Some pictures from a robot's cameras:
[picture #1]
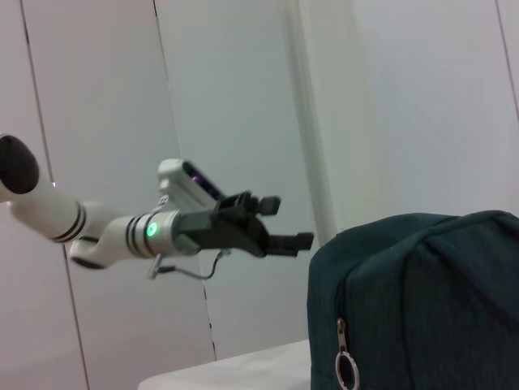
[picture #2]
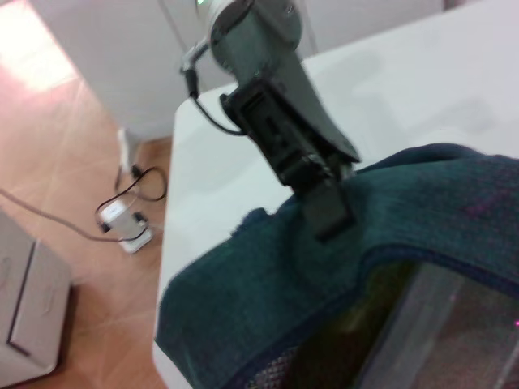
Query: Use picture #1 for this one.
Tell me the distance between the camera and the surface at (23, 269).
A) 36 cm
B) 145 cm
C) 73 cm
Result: B)
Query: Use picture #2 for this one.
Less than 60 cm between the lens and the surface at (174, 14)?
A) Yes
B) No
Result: B)
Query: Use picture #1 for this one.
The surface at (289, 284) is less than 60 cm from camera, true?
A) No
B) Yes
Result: A)
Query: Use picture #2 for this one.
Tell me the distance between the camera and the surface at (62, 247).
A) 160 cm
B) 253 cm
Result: A)
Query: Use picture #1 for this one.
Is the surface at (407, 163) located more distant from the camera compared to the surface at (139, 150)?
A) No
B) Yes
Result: A)
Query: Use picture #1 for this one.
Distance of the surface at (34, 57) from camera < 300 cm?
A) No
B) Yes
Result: B)
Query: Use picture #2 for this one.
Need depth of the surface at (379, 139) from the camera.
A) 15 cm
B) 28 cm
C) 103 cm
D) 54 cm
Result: D)
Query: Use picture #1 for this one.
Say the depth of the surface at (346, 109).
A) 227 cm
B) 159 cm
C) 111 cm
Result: C)
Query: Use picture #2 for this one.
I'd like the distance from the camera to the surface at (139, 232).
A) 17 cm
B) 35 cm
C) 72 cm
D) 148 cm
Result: D)
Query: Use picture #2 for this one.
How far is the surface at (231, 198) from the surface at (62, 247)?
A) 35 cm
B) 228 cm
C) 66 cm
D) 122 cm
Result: D)
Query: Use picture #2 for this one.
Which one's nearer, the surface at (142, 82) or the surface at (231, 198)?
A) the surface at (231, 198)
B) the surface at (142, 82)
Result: A)
